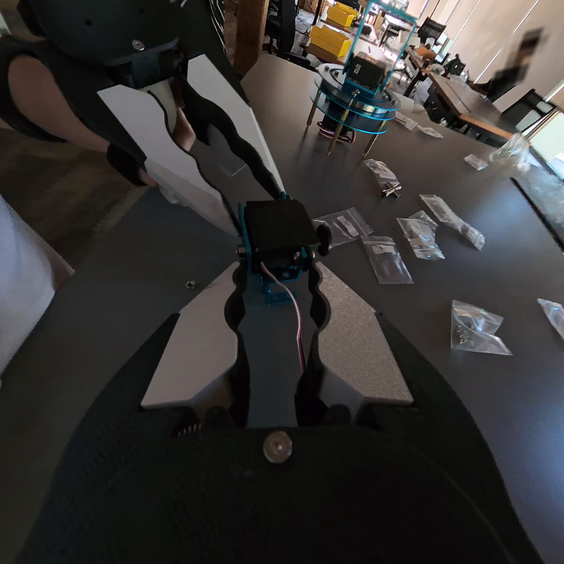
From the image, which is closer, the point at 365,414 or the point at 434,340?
the point at 365,414

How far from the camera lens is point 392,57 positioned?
166.64 inches

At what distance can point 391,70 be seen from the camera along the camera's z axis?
281 mm

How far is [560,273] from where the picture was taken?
34.0cm

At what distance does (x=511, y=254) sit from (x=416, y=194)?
0.499ft

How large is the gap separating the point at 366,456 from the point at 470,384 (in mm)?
208

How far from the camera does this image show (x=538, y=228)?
15.94 inches

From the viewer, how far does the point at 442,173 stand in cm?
42.3

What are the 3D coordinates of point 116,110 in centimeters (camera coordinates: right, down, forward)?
(-8.9, -9.2, 12.7)

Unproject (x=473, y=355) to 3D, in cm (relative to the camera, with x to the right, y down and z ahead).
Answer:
(17.3, 6.6, 21.3)

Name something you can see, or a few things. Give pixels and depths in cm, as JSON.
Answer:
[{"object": "bags", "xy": [346, 224], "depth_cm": 26.5}]

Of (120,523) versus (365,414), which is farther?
(365,414)

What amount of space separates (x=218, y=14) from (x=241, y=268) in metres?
2.063

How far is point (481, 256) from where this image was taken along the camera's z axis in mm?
307

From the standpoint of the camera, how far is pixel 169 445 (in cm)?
5.0

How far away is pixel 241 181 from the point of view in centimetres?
25.8

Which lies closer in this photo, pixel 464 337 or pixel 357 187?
pixel 464 337

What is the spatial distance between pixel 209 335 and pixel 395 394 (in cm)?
6.0
